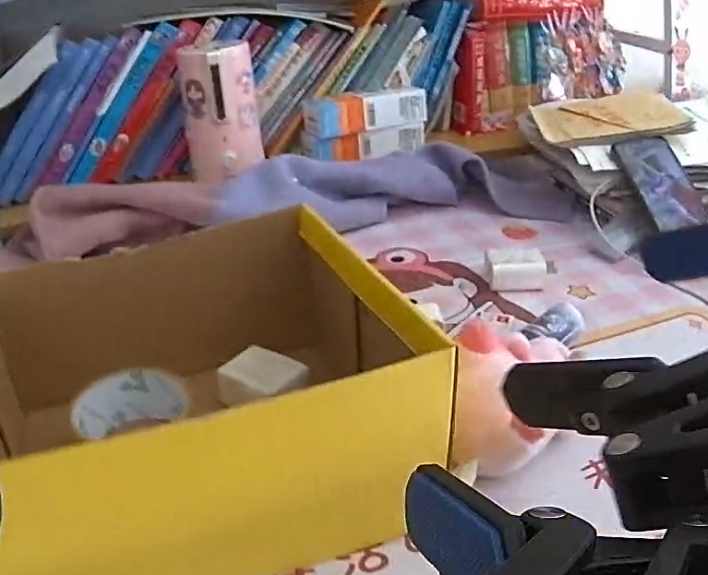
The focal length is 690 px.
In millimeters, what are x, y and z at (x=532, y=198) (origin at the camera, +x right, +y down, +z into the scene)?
(208, -101, 775)

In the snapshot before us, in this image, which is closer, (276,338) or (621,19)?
(276,338)

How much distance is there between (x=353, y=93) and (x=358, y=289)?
0.47 meters

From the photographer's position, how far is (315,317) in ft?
1.68

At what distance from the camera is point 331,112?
30.75 inches

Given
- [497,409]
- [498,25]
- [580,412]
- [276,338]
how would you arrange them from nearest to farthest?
[580,412] < [497,409] < [276,338] < [498,25]

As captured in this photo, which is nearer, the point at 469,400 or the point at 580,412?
the point at 580,412

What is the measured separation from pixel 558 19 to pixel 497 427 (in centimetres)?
67.8

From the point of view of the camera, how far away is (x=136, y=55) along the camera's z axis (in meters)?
0.75

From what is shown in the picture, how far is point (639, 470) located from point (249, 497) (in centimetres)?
21.8

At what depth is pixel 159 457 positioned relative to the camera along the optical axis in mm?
274

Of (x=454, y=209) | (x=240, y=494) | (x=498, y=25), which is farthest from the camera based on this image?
(x=498, y=25)

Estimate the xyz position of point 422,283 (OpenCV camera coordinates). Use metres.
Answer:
(0.063, -0.003, 0.632)

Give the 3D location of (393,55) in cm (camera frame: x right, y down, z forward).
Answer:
(5.9, -29.3, 84.7)

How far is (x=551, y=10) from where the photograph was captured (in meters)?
0.90

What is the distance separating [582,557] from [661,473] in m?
0.04

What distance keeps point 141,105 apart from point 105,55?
0.07m

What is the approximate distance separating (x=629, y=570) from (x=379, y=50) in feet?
2.70

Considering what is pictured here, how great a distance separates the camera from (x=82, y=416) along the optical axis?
0.40 metres

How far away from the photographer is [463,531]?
114 mm

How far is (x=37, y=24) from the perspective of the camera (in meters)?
0.85

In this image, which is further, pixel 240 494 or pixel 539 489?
pixel 539 489

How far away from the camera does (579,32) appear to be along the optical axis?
870mm
